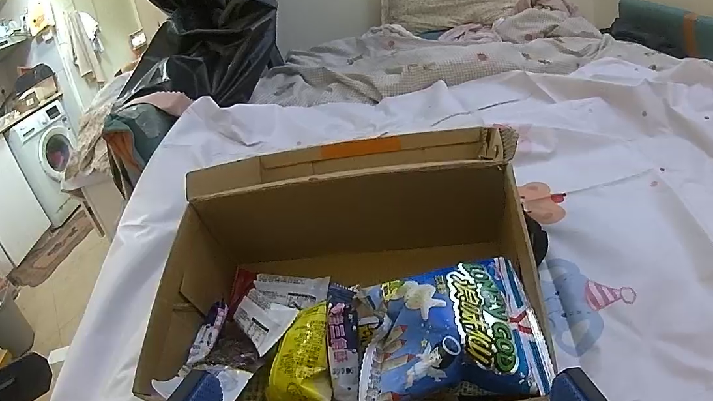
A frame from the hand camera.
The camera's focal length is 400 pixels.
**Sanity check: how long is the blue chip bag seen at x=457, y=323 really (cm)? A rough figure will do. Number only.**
10

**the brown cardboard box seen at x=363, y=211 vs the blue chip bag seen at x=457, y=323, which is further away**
brown cardboard box

